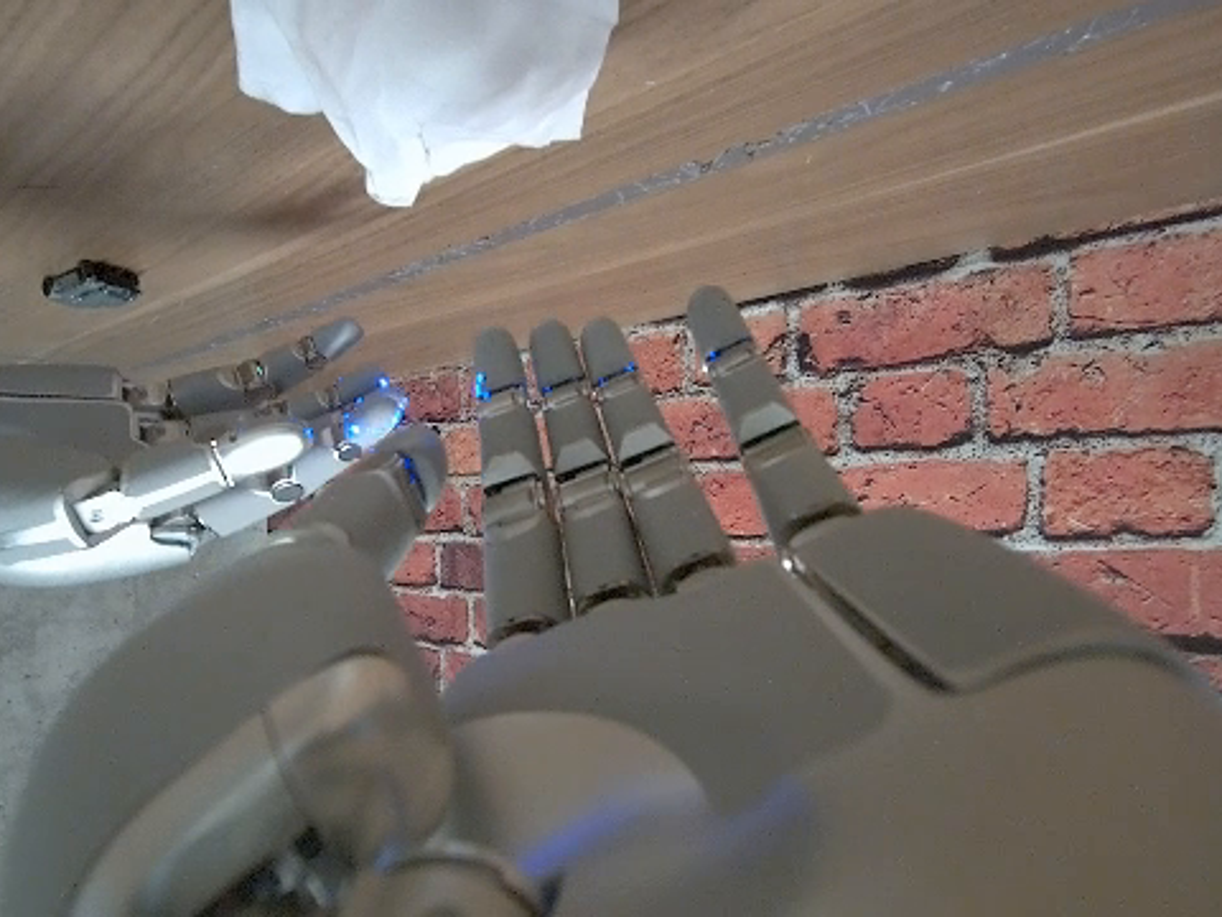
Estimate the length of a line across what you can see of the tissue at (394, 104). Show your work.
Physical size: about 12.3 cm
Edge pixels: (266, 104), (586, 104)
Size in the image = 586 - 266 = 320 px
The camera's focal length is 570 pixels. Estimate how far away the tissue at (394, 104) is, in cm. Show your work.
Distance = focal length * physical size / size in the image = 570 * 12.3 / 320 = 21.9 cm
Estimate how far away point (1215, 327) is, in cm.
38.9
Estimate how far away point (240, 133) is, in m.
0.235
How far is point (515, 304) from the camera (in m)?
0.484
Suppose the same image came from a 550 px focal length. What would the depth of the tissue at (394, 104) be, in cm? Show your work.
Distance = focal length * physical size / size in the image = 550 * 12.3 / 320 = 21.1 cm
